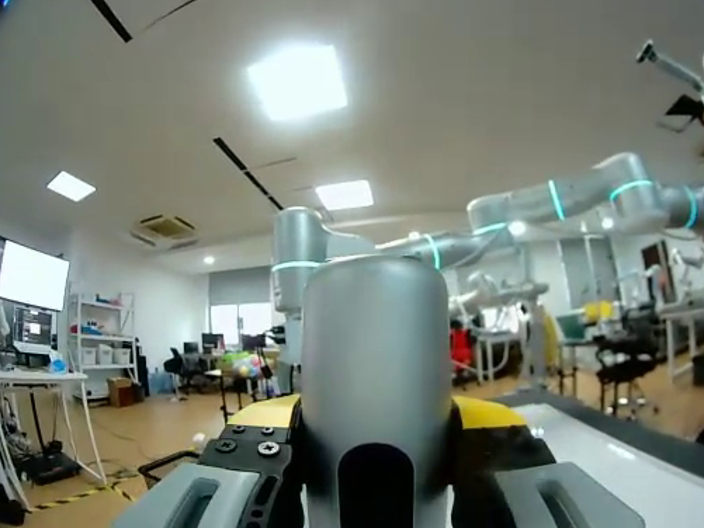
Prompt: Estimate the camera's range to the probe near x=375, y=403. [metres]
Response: 0.075 m

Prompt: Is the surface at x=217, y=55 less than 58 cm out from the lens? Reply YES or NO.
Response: NO

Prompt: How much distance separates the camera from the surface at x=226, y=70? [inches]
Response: 61.8 in

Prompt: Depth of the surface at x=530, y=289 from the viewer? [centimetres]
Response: 180.0 cm

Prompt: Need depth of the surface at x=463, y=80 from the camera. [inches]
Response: 70.4 in

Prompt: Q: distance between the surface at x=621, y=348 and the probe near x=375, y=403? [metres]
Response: 2.442 m

